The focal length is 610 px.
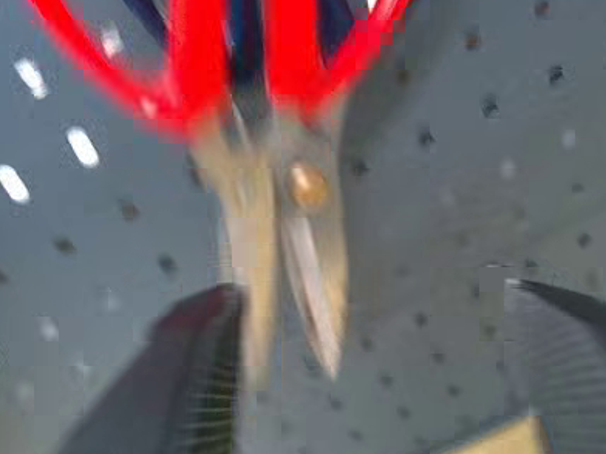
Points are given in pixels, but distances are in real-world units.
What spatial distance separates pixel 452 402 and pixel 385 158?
0.128 metres

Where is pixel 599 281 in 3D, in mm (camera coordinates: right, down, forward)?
(118, 22, 235)

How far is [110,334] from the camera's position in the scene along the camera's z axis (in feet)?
0.681

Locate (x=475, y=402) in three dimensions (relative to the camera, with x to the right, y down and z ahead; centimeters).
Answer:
(7.6, 7.7, 26.2)

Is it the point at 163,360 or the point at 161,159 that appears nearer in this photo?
the point at 163,360

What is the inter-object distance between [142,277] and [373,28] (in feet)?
0.348

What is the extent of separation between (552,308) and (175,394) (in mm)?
55

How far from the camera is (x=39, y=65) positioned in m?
0.157

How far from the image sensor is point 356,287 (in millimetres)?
214

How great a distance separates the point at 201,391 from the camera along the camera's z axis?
7.2cm

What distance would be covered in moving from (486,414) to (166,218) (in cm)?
17.3

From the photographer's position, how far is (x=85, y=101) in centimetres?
16.3

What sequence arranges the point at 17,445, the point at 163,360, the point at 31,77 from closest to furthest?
1. the point at 163,360
2. the point at 31,77
3. the point at 17,445

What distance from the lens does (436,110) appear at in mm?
182

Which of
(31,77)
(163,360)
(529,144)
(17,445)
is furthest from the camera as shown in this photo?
(17,445)

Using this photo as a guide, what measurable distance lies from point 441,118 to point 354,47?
0.050m

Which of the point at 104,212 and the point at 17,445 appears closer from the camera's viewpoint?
the point at 104,212

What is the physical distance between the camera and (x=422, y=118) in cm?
18.3

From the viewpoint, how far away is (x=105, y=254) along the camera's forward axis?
0.621 feet

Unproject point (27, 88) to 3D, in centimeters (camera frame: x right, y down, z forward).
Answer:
(-7.1, -3.6, 16.0)

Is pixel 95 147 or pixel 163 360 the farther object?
pixel 95 147

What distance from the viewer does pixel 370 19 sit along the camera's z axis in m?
0.143

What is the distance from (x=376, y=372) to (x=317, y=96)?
0.134 m
